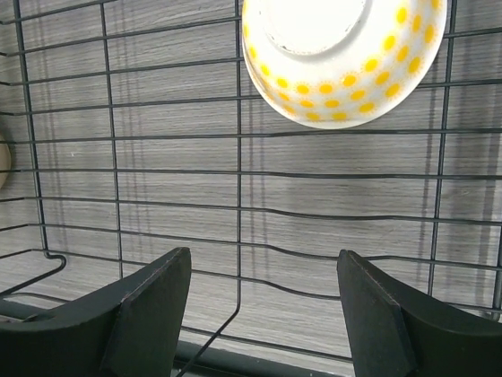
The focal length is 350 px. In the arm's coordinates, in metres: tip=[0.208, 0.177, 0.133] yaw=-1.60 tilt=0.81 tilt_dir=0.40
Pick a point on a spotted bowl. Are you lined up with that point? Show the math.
Spotted bowl: pixel (343, 54)
Where the gripper would land if lowered straight down: (329, 216)
Offset right in the picture ~ 0.021 m
Offset up in the picture ~ 0.093 m
Picture right, in the arm's axes = (cos(yaw), sin(yaw)) = (cos(-1.60), sin(-1.60)) = (-0.029, -1.000)
Picture up, in the arm's axes = (-sin(yaw), cos(yaw)) = (1.000, -0.029)
Move = offset right * picture right + offset up * picture up = 0.021 * (-0.029, -1.000) + 0.093 * (1.000, -0.029) = (0.092, -0.024) m
Target = tip + move = (0.208, 0.177) + (0.092, -0.024) = (0.300, 0.153) m
Length of the move = sqrt(0.092**2 + (-0.024)**2) = 0.095 m
Lined up (within 0.02 m)? 0.095 >= 0.02, so no
